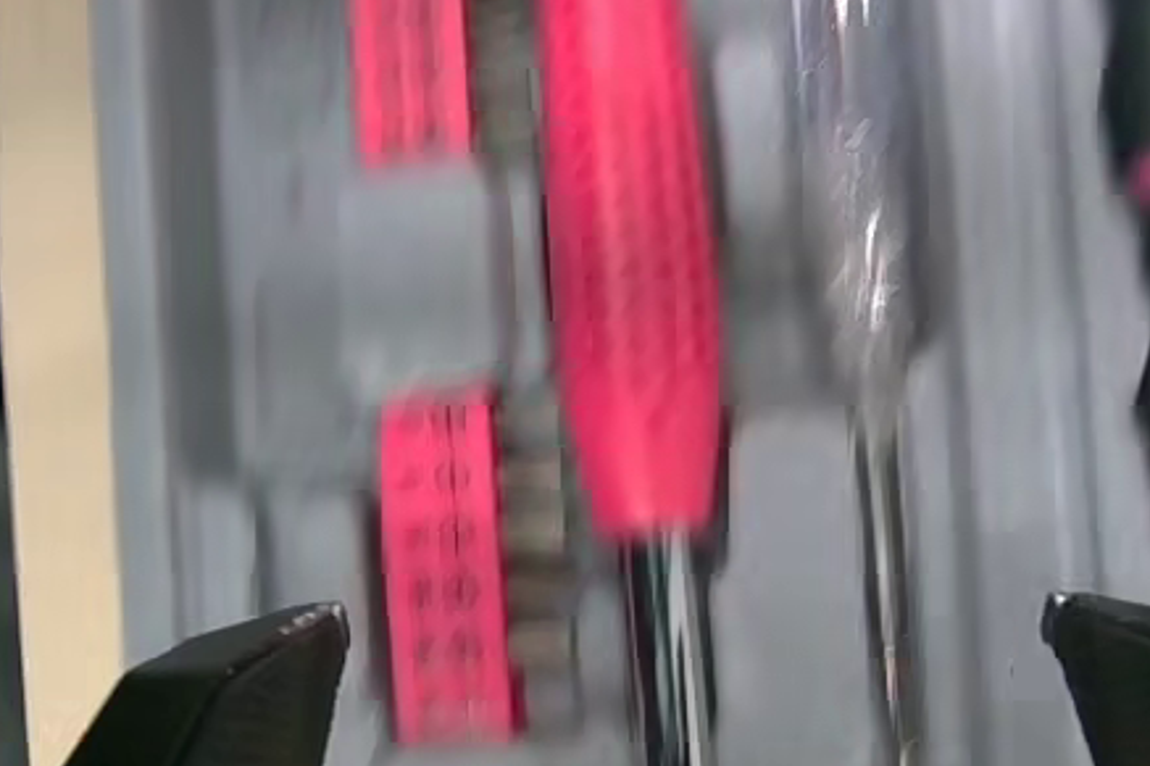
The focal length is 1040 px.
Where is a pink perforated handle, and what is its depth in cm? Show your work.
Pixel: (635, 296)
Edges: (548, 223), (709, 211)
Size in pixels = sqrt((709 - 548)^2 + (223 - 211)^2) = 161 px
Physical size: about 2.1 cm
Distance = focal length * physical size / size in pixels = 1040 * 2.1 / 161 = 13.6 cm
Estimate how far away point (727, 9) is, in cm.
14.1
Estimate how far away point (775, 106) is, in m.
0.139
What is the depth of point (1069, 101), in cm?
13.1
